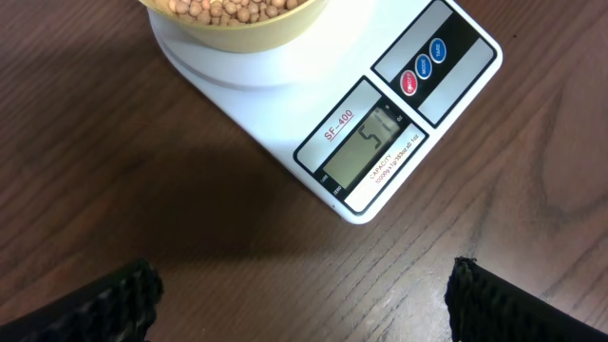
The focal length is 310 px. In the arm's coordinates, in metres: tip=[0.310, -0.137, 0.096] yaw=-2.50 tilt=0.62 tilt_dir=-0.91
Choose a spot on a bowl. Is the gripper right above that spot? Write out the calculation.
Bowl: pixel (256, 37)
Spot straight below the gripper: (307, 252)
Error right in the picture ≈ -0.024 m
Error up in the picture ≈ 0.104 m
Picture right, in the arm's axes = (cos(yaw), sin(yaw)) = (cos(-2.50), sin(-2.50)) = (-0.801, -0.598)
Picture up, in the arm's axes = (-sin(yaw), cos(yaw)) = (0.598, -0.801)
Move = error right · picture right + error up · picture up = -0.024 · (-0.801, -0.598) + 0.104 · (0.598, -0.801) = (0.081, -0.069) m
New position = tip + move = (0.310, -0.137) + (0.081, -0.069) = (0.391, -0.206) m
Length of the move = √(0.081² + (-0.069)²) = 0.106 m
Lined up (within 0.02 m)? 0.106 ≥ 0.02, so no
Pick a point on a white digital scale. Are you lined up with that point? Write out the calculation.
White digital scale: pixel (349, 99)
Spot straight below the gripper: (307, 252)
Error right in the picture ≈ 0.025 m
Error up in the picture ≈ 0.090 m
Picture right, in the arm's axes = (cos(yaw), sin(yaw)) = (cos(-2.50), sin(-2.50)) = (-0.801, -0.598)
Picture up, in the arm's axes = (-sin(yaw), cos(yaw)) = (0.598, -0.801)
Move = error right · picture right + error up · picture up = 0.025 · (-0.801, -0.598) + 0.090 · (0.598, -0.801) = (0.034, -0.087) m
New position = tip + move = (0.310, -0.137) + (0.034, -0.087) = (0.344, -0.224) m
Length of the move = √(0.034² + (-0.087)²) = 0.093 m
Lined up (within 0.02 m)? 0.093 ≥ 0.02, so no
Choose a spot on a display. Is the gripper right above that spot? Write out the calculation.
Display: pixel (378, 128)
Spot straight below the gripper: (307, 252)
Error right in the picture ≈ 0.042 m
Error up in the picture ≈ 0.073 m
Picture right, in the arm's axes = (cos(yaw), sin(yaw)) = (cos(-2.50), sin(-2.50)) = (-0.801, -0.598)
Picture up, in the arm's axes = (-sin(yaw), cos(yaw)) = (0.598, -0.801)
Move = error right · picture right + error up · picture up = 0.042 · (-0.801, -0.598) + 0.073 · (0.598, -0.801) = (0.010, -0.084) m
New position = tip + move = (0.310, -0.137) + (0.010, -0.084) = (0.320, -0.221) m
Length of the move = √(0.010² + (-0.084)²) = 0.085 m
Lined up (within 0.02 m)? 0.085 ≥ 0.02, so no
